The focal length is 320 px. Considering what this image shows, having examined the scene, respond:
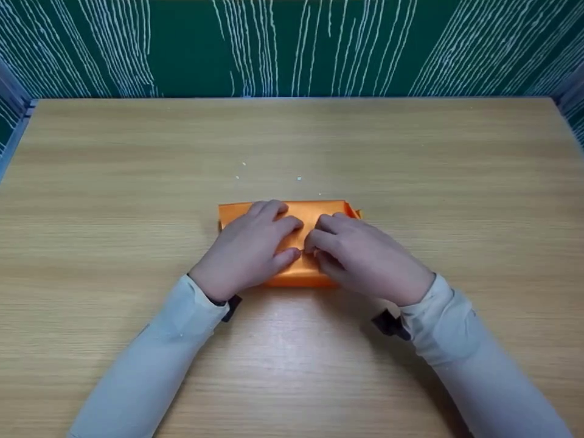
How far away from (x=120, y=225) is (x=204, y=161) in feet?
0.64

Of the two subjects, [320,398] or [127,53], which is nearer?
[320,398]

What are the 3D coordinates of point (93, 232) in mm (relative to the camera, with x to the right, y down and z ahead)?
(-341, 23, 513)

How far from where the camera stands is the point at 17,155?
1.882ft

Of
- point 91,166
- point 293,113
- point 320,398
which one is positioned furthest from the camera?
point 293,113

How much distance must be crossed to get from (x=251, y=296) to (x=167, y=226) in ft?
0.62

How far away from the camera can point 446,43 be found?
65.5 centimetres

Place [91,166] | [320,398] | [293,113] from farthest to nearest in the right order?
[293,113], [91,166], [320,398]

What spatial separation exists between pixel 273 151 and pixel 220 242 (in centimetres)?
29.6

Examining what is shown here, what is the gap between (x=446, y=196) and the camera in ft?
1.97

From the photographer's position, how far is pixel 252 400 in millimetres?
423

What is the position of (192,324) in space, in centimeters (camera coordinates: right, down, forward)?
(-10.5, 11.1, 32.7)

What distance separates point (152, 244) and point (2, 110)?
0.51 meters

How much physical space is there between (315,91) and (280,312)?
1.649 feet

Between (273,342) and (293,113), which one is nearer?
(273,342)

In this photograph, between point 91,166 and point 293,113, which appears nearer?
point 91,166

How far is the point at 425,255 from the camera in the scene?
1.806ft

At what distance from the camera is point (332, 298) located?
502 mm

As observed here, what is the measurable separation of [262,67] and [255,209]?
0.38 m

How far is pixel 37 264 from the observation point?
47.6 centimetres

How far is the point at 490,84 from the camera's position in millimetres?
753

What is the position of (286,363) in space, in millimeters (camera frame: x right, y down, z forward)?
(-8, 201, 450)

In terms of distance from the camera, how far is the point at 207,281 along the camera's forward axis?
34.7 centimetres
